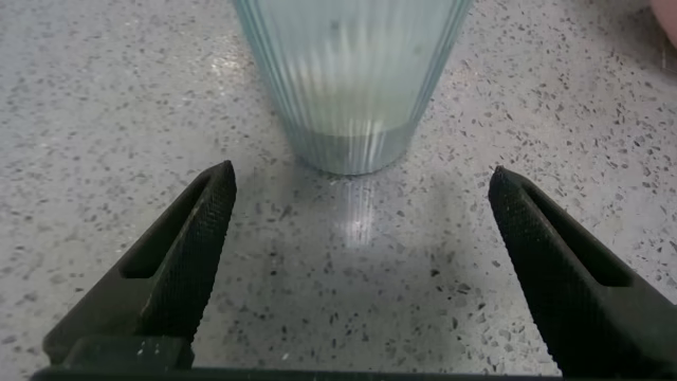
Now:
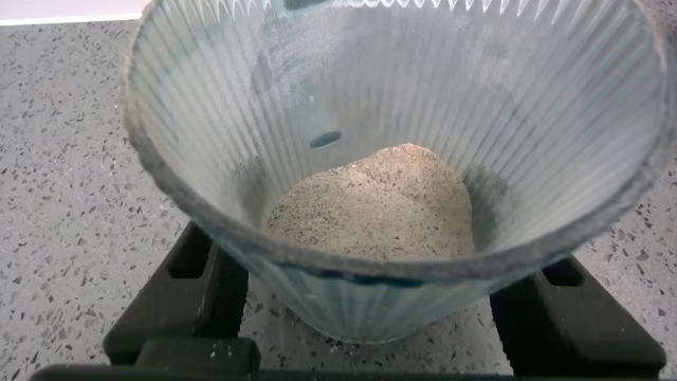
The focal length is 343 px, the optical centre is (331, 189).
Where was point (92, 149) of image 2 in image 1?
[114, 60]
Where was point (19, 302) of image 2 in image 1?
[82, 172]
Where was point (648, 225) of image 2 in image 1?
[566, 88]
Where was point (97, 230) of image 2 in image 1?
[133, 119]
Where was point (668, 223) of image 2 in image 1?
[580, 86]
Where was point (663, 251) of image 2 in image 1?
[575, 105]
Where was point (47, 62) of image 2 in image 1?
out of view
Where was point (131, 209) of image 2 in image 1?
[159, 102]
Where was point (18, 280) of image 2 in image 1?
[77, 158]
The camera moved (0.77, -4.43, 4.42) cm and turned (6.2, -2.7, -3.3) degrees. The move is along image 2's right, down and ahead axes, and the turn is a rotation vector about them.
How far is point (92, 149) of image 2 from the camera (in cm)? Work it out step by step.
Same point in image 1: (114, 60)
Lens distortion: small
With the camera's turn undone = (114, 60) rotated by (-6.2, 2.7, 3.3) degrees = (149, 93)
Shift in x = 149 - 92 = 57 px
Pixels from centre = 149 - 331 = -182 px
Depth = (focal length * move right - pixels from centre * move ahead) / shift = (343 * 0.77 - (-182) * 4.42) / 57 = (264.11 - (-804.44)) / 57 = 1068.55 / 57 = 18.7 cm
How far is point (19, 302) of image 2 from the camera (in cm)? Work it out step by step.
Same point in image 1: (82, 172)
Lens distortion: small
With the camera's turn undone = (82, 172) rotated by (-6.2, 2.7, 3.3) degrees = (107, 196)
Shift in y = 196 - 302 = -106 px
Pixels from centre = 196 - 189 = 7 px
Depth = (focal length * move down - pixels from centre * move ahead) / shift = (343 * (-4.43) - 7 * 4.42) / (-106) = (-1519.49 - 30.94) / (-106) = -1550.43 / (-106) = 14.6 cm
